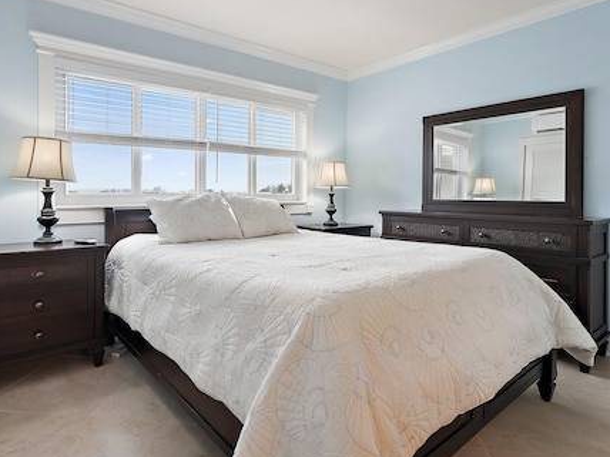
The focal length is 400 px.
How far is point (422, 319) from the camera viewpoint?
1.43 metres

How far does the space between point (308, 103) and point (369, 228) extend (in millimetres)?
1502

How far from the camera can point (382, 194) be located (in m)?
4.32

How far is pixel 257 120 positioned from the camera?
12.6 feet

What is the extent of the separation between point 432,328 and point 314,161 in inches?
123

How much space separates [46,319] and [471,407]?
7.32ft

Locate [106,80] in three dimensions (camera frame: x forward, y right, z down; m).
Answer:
(2.91, -1.54, -1.15)

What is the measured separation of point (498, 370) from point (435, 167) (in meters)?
2.49

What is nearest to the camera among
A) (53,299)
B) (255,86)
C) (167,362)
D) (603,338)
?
(167,362)

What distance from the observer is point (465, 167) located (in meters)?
3.58

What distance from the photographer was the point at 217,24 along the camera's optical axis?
322 cm

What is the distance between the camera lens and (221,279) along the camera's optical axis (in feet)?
5.24

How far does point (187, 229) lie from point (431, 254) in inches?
59.7

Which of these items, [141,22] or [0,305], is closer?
[0,305]

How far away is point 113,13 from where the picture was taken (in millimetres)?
2860

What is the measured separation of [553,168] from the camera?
3.05 meters

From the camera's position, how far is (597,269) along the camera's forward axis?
275cm

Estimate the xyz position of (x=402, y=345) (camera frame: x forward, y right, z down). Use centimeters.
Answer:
(131, 31, 37)

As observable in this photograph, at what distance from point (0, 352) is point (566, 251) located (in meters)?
3.46

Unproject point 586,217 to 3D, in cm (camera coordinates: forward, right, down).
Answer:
(294, 203, -10)

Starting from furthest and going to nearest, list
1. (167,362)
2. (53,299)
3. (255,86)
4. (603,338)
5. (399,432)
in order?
(255,86) > (603,338) > (53,299) > (167,362) > (399,432)

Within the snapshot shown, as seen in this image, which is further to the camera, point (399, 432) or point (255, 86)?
point (255, 86)

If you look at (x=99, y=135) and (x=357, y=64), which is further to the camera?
(x=357, y=64)
